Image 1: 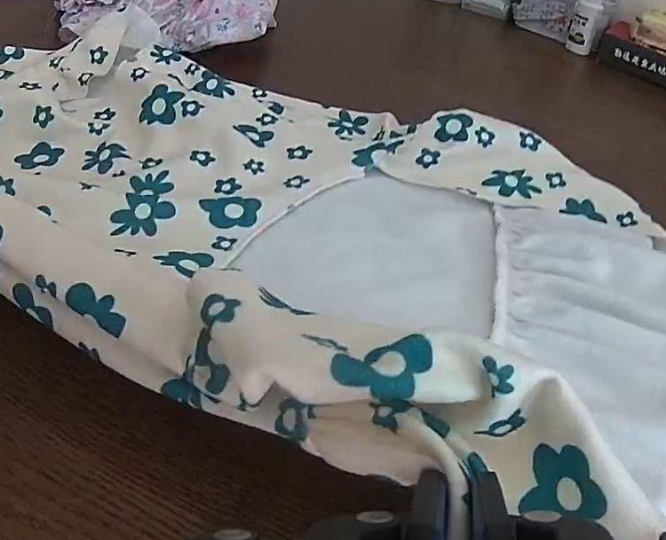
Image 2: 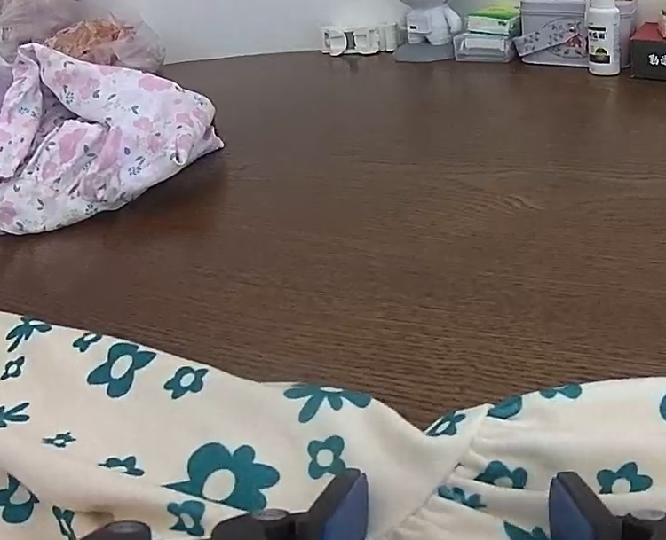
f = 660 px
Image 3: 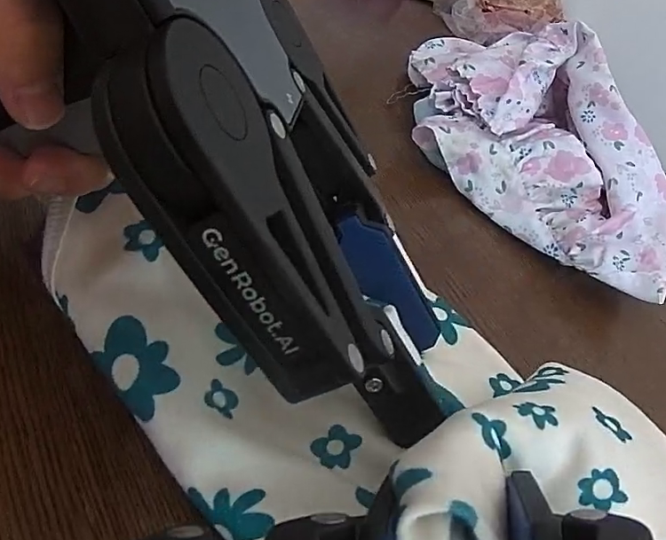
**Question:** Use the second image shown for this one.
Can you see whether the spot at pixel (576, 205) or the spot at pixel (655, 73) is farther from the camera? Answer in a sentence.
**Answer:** The spot at pixel (655, 73) is more distant.

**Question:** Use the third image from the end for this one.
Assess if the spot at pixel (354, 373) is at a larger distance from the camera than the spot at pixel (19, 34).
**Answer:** No.

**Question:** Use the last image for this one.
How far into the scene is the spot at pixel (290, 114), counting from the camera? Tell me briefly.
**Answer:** 0.179 m or so.

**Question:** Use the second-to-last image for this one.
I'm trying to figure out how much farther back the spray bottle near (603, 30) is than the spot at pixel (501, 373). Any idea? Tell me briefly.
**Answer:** About 0.287 m further away.

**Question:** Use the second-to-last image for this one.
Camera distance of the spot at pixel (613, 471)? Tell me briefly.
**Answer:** About 0.130 m.

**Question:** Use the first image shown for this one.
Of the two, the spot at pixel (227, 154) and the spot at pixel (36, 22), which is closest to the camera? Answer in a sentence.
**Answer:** That's the spot at pixel (227, 154).

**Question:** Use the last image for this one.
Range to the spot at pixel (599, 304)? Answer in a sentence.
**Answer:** Its depth is about 0.376 m.

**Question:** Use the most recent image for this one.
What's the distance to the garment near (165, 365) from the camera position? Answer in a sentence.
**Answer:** The garment near (165, 365) sits about 0.184 m away.

